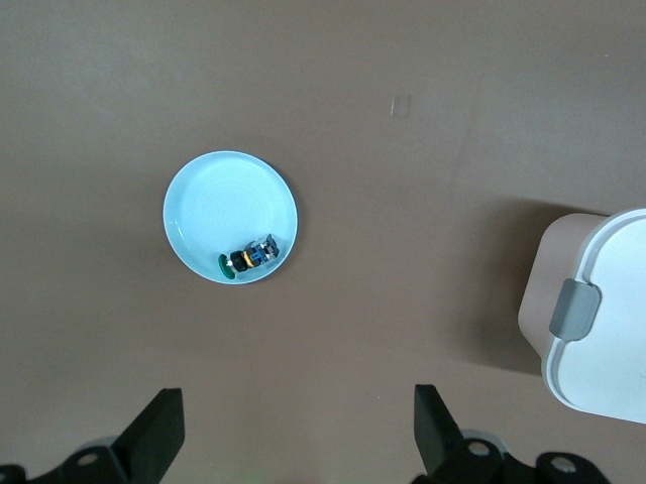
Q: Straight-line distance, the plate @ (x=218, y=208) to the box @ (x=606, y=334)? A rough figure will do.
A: 19 inches
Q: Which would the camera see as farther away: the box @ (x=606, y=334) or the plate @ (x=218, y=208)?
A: The plate
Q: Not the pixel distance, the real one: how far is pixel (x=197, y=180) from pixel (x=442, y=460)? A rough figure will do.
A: 20 inches
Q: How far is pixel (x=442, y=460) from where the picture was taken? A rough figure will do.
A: 4 inches
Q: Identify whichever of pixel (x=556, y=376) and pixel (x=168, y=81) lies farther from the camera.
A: Pixel (x=168, y=81)
